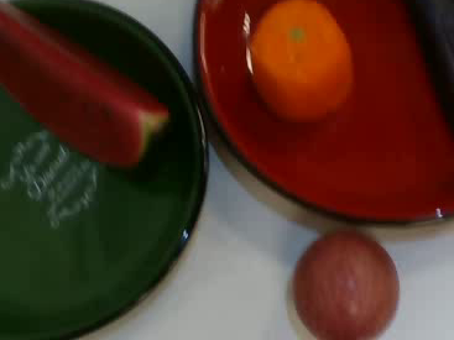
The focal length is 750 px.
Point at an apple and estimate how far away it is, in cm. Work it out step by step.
Position in the image: (345, 286)
Opposite edges: (306, 250), (385, 328)
Apparent size = sqrt((385 - 306)^2 + (328 - 250)^2) = 111 px
True size: about 6.2 cm
Depth = focal length * true size / apparent size = 750 * 6.2 / 111 = 41.9 cm
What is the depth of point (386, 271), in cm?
41.6
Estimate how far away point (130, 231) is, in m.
0.474
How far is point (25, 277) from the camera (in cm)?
47.7
